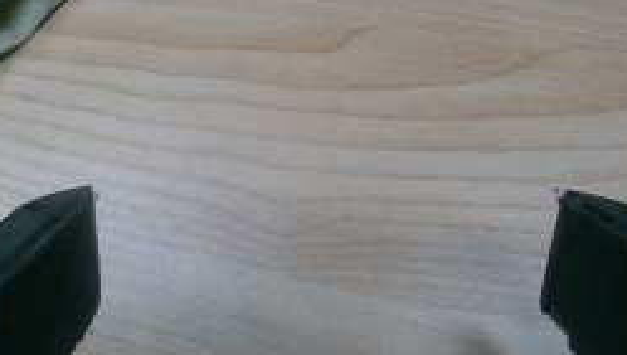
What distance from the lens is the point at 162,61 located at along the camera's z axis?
0.534 feet

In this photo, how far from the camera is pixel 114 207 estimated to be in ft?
0.435

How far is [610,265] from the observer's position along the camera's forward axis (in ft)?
0.265

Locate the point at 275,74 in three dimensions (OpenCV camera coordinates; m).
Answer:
(-0.011, -0.030, 0.160)

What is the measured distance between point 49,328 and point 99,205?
65 millimetres

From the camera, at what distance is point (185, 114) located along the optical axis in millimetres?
151

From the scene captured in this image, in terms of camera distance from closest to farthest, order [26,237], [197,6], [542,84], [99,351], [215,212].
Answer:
[26,237] → [99,351] → [215,212] → [542,84] → [197,6]

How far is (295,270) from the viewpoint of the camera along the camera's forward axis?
0.123 metres

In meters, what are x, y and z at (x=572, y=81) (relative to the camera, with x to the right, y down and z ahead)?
(0.071, -0.026, 0.158)

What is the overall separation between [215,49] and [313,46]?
30 millimetres

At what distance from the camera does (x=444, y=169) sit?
5.52 inches

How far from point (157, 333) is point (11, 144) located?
72mm

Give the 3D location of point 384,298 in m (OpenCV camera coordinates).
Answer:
(0.015, 0.026, 0.120)

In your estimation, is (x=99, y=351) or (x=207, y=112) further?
(x=207, y=112)

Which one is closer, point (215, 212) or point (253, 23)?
point (215, 212)

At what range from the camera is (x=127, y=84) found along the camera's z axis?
0.516 ft

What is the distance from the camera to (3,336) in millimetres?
61

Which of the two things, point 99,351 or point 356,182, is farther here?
point 356,182

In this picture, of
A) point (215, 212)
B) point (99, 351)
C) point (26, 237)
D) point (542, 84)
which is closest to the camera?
point (26, 237)

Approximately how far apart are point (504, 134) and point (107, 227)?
0.104m

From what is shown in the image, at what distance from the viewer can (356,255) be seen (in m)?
0.126

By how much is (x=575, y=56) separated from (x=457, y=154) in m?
0.052
